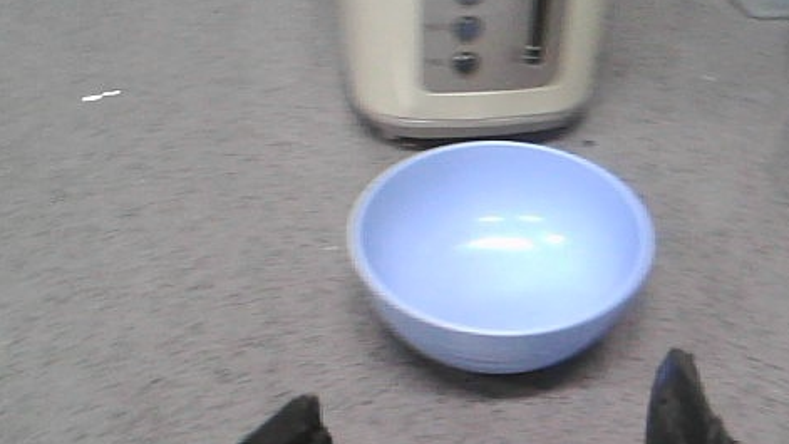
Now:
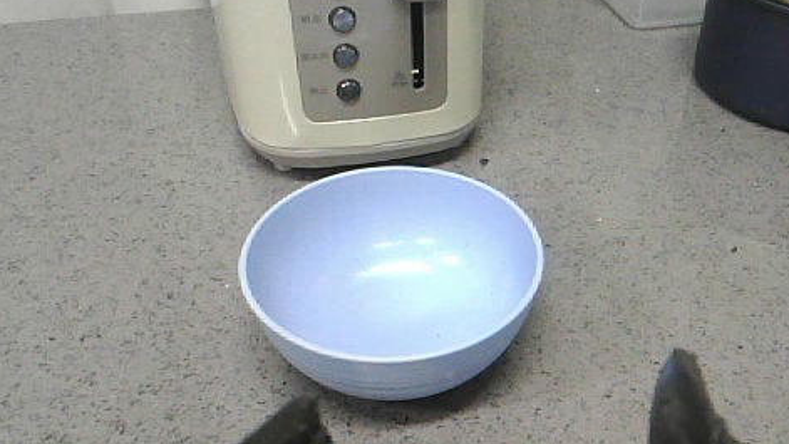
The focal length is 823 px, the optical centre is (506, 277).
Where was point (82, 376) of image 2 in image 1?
[190, 324]
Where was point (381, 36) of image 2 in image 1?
[504, 9]
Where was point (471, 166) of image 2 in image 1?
[575, 147]
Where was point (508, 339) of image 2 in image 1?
[604, 322]
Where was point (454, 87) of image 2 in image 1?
[571, 66]
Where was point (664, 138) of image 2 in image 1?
[776, 131]
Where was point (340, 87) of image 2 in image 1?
[459, 60]
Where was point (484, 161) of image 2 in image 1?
[589, 143]
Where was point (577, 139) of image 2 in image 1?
[684, 127]
